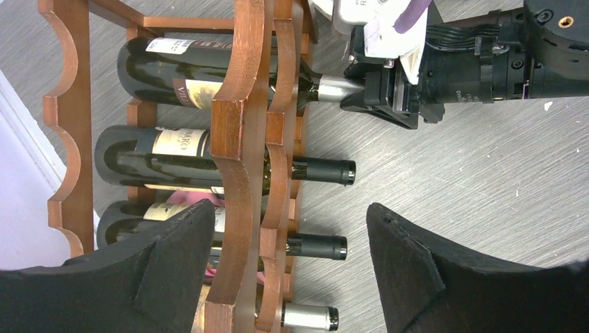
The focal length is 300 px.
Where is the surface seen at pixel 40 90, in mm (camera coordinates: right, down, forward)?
(-371, -114, 434)

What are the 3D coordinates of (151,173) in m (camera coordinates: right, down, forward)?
(-0.160, 0.006, 0.335)

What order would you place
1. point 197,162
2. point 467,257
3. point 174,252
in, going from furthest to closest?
1. point 197,162
2. point 174,252
3. point 467,257

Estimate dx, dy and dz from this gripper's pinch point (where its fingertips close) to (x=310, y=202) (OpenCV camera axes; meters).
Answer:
(0.023, 0.028, 0.249)

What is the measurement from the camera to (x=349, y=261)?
1.321 feet

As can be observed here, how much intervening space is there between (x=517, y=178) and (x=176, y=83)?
40.7cm

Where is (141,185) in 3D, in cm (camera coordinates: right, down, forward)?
(-17.7, 2.0, 34.6)

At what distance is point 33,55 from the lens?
16.82 inches

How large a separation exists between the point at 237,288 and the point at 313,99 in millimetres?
212

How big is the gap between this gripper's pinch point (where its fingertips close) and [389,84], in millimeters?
110

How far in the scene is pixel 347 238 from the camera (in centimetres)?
39.8

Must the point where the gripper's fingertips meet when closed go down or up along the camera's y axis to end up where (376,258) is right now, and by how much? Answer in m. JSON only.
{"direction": "down", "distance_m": 0.021}

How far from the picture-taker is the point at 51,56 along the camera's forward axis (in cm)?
42.3

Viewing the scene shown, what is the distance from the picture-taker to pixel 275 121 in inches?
9.32

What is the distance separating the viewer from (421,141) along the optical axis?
1.204ft

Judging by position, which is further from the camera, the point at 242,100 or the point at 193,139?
the point at 193,139

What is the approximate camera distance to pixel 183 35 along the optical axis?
0.390 meters

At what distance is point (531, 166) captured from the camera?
0.353 meters

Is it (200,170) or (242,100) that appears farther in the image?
(200,170)

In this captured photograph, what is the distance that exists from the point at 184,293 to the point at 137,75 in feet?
0.931

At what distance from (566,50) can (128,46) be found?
360mm

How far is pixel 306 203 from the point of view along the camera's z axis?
0.400m

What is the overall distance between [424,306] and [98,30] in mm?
500

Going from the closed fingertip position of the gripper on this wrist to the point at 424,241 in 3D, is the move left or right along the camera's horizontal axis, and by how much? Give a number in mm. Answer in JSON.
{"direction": "right", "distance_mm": 42}

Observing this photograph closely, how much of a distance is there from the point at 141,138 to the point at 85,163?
0.198ft

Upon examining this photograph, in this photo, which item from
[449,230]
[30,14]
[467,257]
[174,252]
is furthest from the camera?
[30,14]

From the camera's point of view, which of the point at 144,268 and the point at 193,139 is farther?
the point at 193,139
